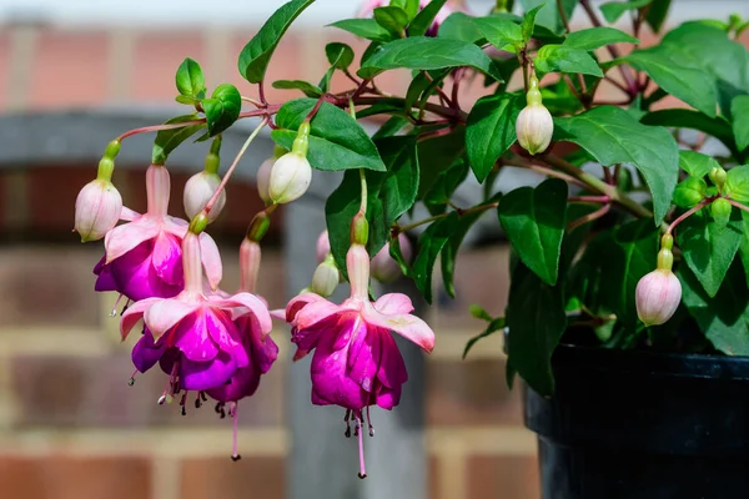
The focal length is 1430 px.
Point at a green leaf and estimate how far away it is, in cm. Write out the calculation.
Pixel: (428, 56)
Endpoints: (367, 59), (488, 56)
Apparent span = √((488 − 367)² + (59 − 56)²) = 121 px
Real span ≈ 4.1 cm
Depth = focal length × real span / apparent span = 1430 × 4.1 / 121 = 48.5 cm
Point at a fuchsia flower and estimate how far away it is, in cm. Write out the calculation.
Pixel: (356, 344)
Endpoints: (351, 247), (363, 474)
Apparent span = √((363 − 351)² + (474 − 247)²) = 227 px
Real span ≈ 7.4 cm
Depth = focal length × real span / apparent span = 1430 × 7.4 / 227 = 46.6 cm
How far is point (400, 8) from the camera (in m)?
0.535
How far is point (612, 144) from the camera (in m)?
0.499
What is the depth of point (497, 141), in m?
0.492
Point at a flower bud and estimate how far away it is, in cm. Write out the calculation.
Pixel: (534, 122)
Endpoints: (533, 75), (534, 154)
Apparent span = √((534 − 533)² + (154 − 75)²) = 79 px
Real span ≈ 2.6 cm
Depth = focal length × real span / apparent span = 1430 × 2.6 / 79 = 47.1 cm
